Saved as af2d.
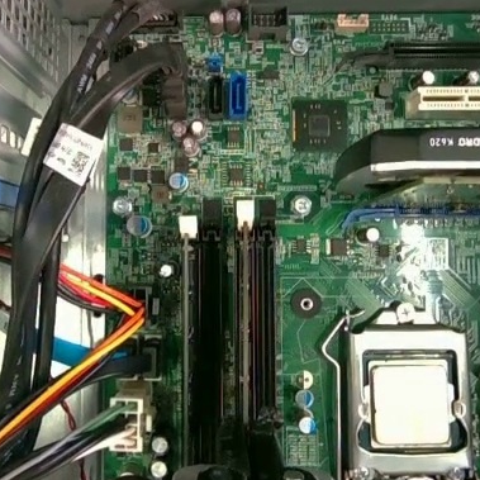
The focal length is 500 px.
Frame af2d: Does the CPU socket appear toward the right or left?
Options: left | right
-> right
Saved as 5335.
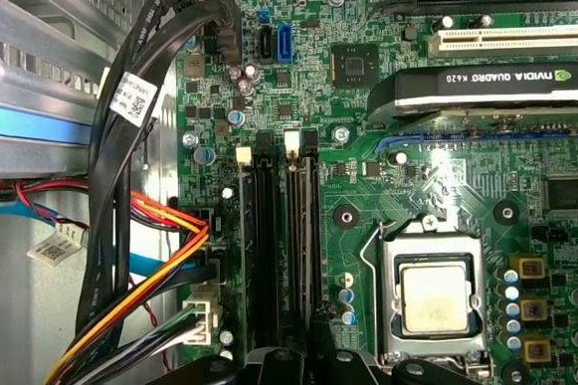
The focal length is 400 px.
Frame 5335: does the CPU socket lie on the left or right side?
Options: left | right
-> right
